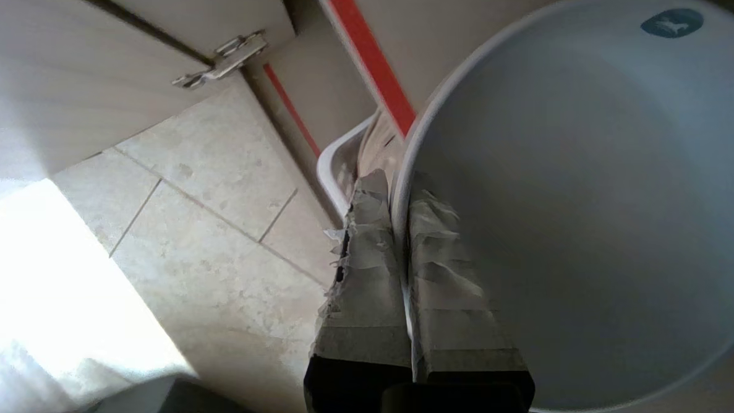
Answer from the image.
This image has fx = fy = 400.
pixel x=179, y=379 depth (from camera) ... 25.9 in
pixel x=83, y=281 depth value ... 25.8 in
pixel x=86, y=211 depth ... 25.0 in
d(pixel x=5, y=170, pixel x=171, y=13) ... 13.0 in
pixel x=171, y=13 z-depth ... 11.8 in
